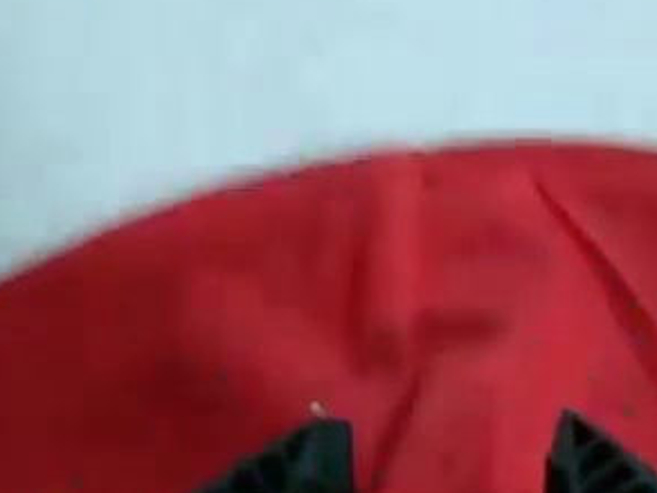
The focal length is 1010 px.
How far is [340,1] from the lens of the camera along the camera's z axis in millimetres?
185

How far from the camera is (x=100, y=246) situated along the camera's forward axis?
0.608 ft

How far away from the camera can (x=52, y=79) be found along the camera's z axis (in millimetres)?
193

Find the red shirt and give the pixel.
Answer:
[430, 311]

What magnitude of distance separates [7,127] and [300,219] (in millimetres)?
58

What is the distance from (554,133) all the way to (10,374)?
105mm

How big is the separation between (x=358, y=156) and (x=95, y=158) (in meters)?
0.048

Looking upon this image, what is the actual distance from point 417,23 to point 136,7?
52 mm

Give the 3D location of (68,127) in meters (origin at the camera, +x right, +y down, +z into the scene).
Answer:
(-0.047, -0.021, 0.190)

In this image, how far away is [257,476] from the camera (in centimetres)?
12.0

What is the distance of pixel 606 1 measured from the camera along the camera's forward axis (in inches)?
6.89

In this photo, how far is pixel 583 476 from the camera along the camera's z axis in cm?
11.5

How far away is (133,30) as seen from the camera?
19.1 cm

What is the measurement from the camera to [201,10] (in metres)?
0.190

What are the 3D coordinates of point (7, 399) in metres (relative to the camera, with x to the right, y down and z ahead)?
(-0.057, 0.027, 0.186)
